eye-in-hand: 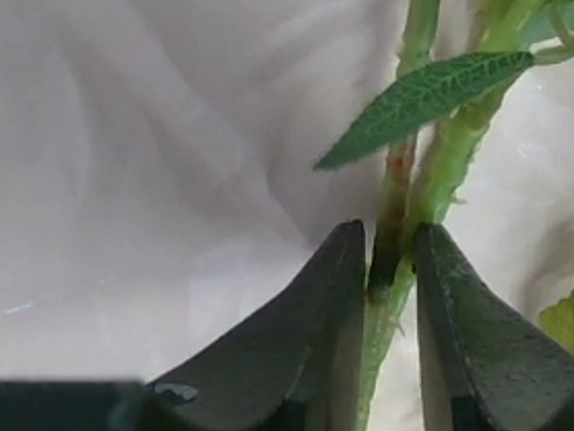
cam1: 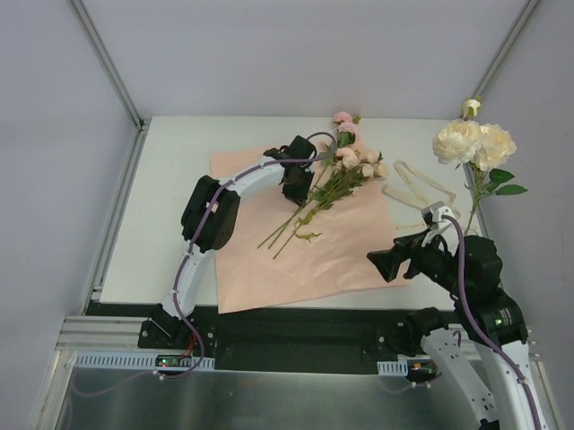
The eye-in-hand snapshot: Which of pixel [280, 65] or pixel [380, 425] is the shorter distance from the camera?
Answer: Pixel [280, 65].
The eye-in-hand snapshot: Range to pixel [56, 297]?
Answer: 15.4 cm.
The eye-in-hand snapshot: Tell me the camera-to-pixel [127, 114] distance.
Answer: 13.6 cm.
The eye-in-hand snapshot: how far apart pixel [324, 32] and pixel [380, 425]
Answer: 9.1 cm.
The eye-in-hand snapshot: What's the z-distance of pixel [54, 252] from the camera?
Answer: 14.9 cm.
